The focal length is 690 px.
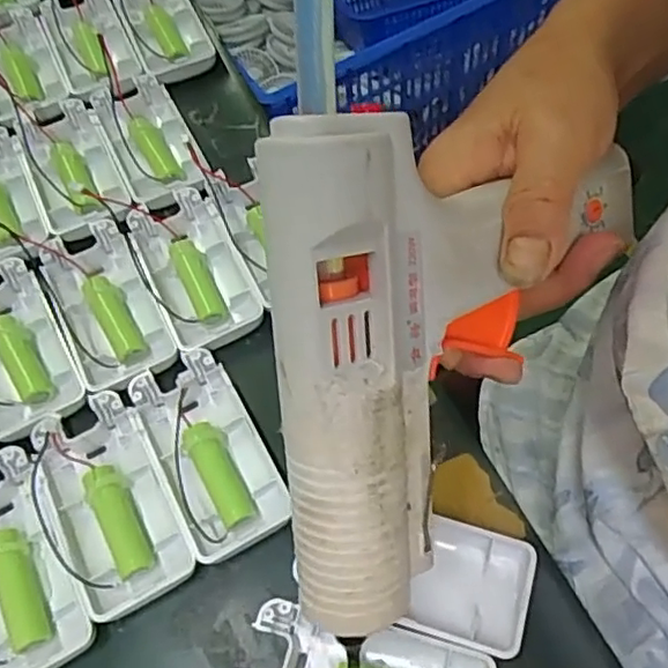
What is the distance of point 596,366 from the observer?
0.318m

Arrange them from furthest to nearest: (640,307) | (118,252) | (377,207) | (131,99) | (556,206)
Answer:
(131,99) > (118,252) > (640,307) > (556,206) > (377,207)

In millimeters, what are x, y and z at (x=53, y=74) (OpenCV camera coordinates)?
(-166, -155, 421)

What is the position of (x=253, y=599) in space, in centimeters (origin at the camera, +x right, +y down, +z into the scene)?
(-3.3, 11.1, 29.5)

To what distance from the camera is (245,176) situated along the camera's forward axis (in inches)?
15.04

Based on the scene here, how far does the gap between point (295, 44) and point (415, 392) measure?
0.970 meters

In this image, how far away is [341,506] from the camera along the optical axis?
0.220 meters

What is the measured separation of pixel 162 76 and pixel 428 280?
270mm

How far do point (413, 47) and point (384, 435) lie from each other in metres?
0.886

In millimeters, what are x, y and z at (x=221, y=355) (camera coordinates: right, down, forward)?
(-55, 10, 346)

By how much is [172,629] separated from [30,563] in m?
0.065

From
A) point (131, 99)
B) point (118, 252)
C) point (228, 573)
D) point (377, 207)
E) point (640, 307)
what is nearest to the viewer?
point (377, 207)

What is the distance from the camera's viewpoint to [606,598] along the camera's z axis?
312mm

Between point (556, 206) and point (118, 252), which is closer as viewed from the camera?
point (556, 206)

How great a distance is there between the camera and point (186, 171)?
39.2cm

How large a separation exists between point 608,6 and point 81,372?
28.3cm

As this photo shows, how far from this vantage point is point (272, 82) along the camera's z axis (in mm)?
1043

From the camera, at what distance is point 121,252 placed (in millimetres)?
371

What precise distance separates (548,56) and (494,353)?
114 millimetres

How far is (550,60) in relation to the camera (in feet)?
0.824

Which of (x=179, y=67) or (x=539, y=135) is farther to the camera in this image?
(x=179, y=67)

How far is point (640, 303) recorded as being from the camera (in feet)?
0.817

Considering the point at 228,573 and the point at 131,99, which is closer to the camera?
the point at 228,573
